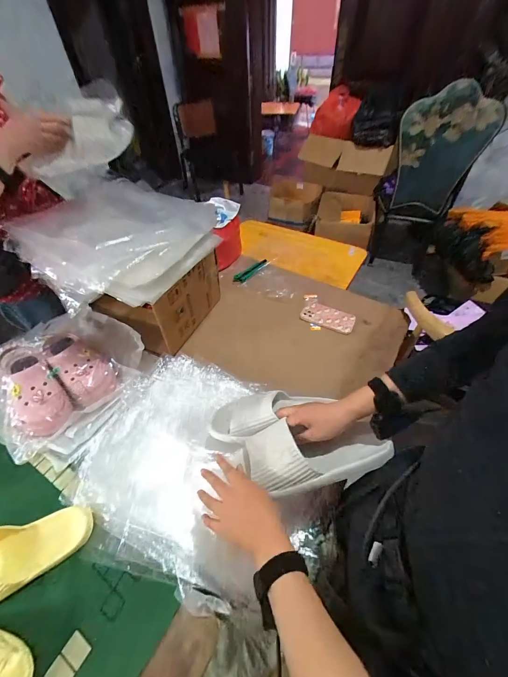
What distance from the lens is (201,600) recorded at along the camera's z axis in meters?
0.46

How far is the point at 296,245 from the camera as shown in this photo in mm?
1086

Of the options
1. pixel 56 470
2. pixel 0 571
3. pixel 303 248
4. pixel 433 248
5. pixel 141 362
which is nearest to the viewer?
pixel 0 571

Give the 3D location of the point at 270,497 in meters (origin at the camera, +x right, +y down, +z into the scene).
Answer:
(0.025, 0.236, 0.421)

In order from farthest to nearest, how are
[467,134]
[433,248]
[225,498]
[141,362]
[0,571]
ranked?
[433,248], [467,134], [141,362], [0,571], [225,498]

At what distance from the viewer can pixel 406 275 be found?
1.81 meters

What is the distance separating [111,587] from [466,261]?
1791mm

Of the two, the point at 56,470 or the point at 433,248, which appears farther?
the point at 433,248

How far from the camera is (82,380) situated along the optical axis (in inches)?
25.95

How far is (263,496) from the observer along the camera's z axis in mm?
414

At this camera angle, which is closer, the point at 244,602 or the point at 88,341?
the point at 244,602

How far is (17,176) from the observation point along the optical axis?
2.232 ft

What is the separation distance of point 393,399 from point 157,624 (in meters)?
0.53

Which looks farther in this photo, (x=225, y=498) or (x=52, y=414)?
(x=52, y=414)

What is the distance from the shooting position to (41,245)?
23.18 inches

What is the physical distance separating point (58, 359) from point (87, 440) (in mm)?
203

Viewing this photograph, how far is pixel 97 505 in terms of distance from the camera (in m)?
0.54

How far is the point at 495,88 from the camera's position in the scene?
1428mm

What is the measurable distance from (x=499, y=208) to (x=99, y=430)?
6.337ft

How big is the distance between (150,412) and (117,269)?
0.32 m

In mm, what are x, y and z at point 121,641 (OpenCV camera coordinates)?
(-206, 470, 440)

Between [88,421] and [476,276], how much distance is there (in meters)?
1.74

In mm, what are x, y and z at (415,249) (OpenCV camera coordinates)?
(996, -548, 1744)
